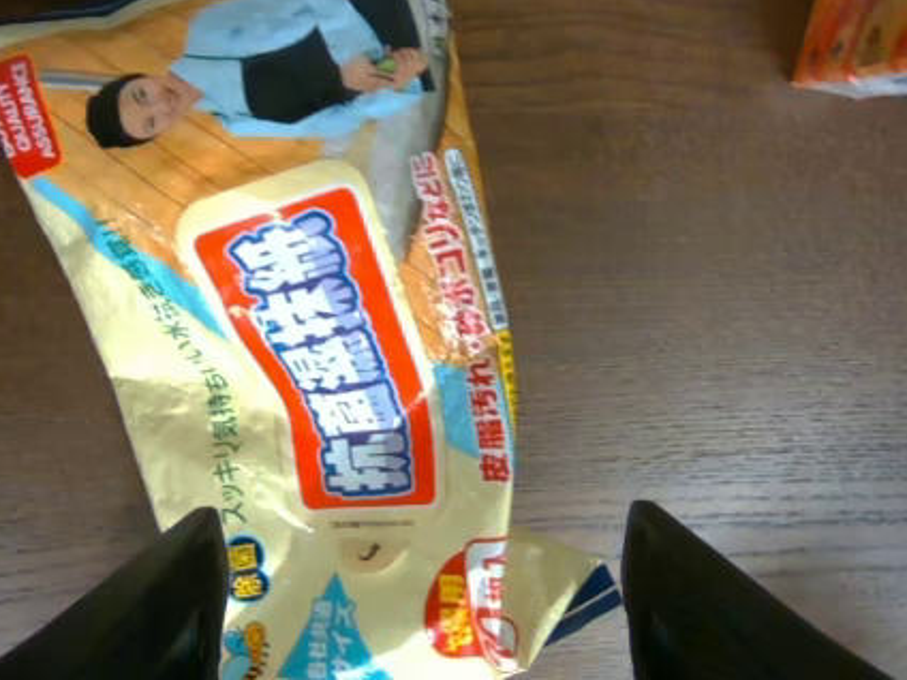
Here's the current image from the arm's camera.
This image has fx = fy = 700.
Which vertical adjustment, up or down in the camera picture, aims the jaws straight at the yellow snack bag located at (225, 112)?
Up

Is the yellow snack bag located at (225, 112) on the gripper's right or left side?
Left

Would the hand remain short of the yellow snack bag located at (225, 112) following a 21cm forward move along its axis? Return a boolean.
False

